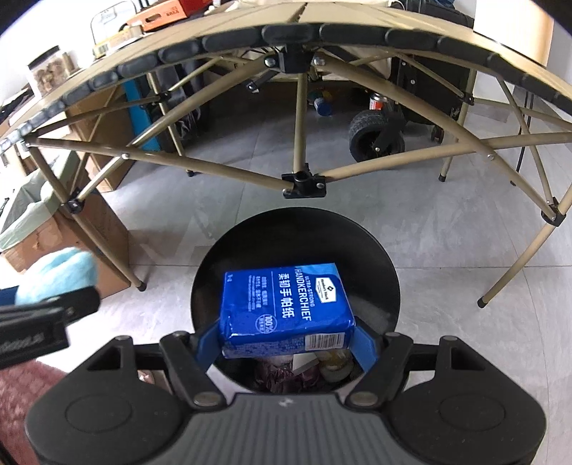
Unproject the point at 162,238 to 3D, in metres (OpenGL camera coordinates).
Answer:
(-0.353, 0.055, -0.689)

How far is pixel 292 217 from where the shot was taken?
33.2 centimetres

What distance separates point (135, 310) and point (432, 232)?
30.70 inches

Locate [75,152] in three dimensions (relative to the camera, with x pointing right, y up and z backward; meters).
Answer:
(-0.515, 0.257, -0.453)

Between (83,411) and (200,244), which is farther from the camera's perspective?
(200,244)

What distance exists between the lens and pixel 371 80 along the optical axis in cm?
17.2

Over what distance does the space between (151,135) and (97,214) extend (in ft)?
1.44

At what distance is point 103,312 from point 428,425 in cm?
75.3

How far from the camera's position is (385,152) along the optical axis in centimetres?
71.6

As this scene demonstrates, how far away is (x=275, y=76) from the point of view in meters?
0.61

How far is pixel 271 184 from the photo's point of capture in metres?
0.28

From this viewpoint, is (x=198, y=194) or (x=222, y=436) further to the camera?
(x=198, y=194)

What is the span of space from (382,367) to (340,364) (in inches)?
13.95

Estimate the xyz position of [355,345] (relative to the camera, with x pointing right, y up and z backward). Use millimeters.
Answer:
(32, -41, -119)

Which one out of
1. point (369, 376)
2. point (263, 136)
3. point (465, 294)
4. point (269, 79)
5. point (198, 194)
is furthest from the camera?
point (263, 136)

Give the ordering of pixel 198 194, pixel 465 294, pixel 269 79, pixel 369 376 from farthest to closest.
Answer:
1. pixel 198 194
2. pixel 269 79
3. pixel 465 294
4. pixel 369 376

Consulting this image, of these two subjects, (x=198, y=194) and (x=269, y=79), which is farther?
(x=198, y=194)

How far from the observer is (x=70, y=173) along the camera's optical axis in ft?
1.38

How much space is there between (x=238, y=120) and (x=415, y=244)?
87.4cm

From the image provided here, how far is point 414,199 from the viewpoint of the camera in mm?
686

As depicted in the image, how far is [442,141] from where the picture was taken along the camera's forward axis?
0.83 m

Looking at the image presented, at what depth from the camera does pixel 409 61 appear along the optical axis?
43.0 centimetres

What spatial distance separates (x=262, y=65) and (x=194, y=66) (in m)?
0.57
